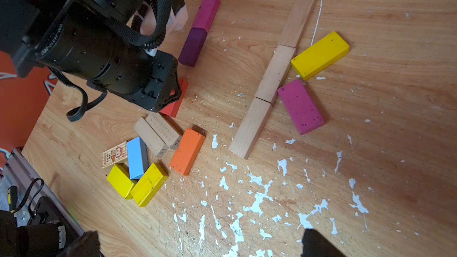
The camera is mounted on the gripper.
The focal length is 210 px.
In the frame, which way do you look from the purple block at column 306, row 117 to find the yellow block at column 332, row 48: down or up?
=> up
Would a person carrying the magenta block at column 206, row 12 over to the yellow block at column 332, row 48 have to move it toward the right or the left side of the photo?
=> right
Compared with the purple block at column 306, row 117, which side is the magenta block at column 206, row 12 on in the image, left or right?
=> left
